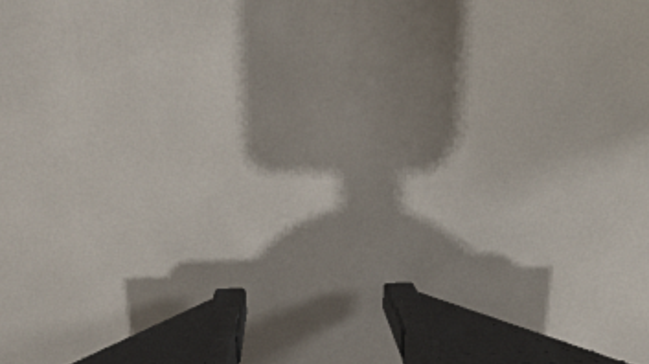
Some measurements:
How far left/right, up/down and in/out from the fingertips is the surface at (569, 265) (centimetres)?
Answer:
right: 6.6, up: 0.6, forward: 0.6
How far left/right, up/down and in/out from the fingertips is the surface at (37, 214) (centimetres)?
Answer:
left: 6.9, up: 2.0, forward: 0.9
